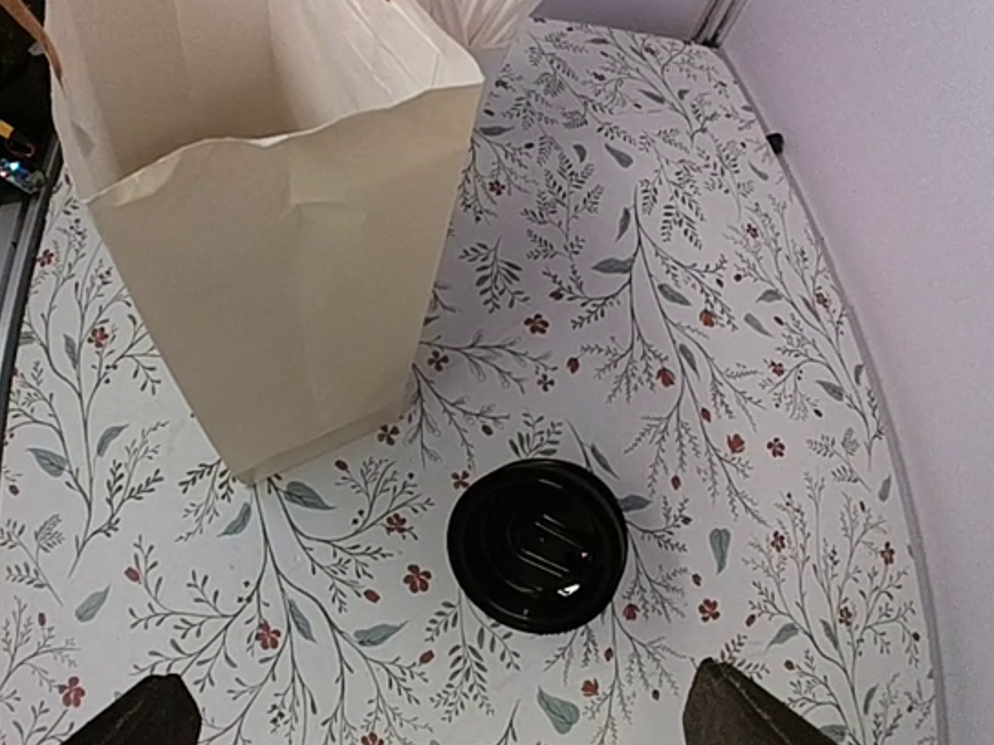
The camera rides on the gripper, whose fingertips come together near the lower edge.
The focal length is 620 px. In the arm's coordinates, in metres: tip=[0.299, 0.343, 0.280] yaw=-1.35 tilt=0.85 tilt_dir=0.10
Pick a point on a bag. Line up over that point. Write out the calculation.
Bag: pixel (286, 200)
Spot straight below the gripper: (371, 664)
Gap right in the picture ≈ -0.036 m
Gap up in the picture ≈ 0.128 m
Picture right, in the arm's axes = (cos(yaw), sin(yaw)) = (cos(-1.35), sin(-1.35)) = (0.219, -0.976)
Picture up, in the arm's axes = (-sin(yaw), cos(yaw)) = (0.976, 0.219)
Move = gap right · picture right + gap up · picture up = -0.036 · (0.219, -0.976) + 0.128 · (0.976, 0.219) = (0.117, 0.063) m
Target = tip + move = (0.299, 0.343) + (0.117, 0.063) = (0.416, 0.406) m
Distance to move = √(0.117² + 0.063²) = 0.133 m
Lined up before moving (within 0.02 m)? 0.133 ≥ 0.02, so no
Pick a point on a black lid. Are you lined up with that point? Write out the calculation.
Black lid: pixel (539, 544)
Spot straight below the gripper: (371, 664)
Gap right in the picture ≈ 0.082 m
Gap up in the picture ≈ 0.060 m
Picture right, in the arm's axes = (cos(yaw), sin(yaw)) = (cos(-1.35), sin(-1.35)) = (0.219, -0.976)
Picture up, in the arm's axes = (-sin(yaw), cos(yaw)) = (0.976, 0.219)
Move = gap right · picture right + gap up · picture up = 0.082 · (0.219, -0.976) + 0.060 · (0.976, 0.219) = (0.077, -0.067) m
Target = tip + move = (0.299, 0.343) + (0.077, -0.067) = (0.376, 0.276) m
Distance to move = √(0.077² + (-0.067)²) = 0.102 m
Lined up (within 0.02 m)? 0.102 ≥ 0.02, so no
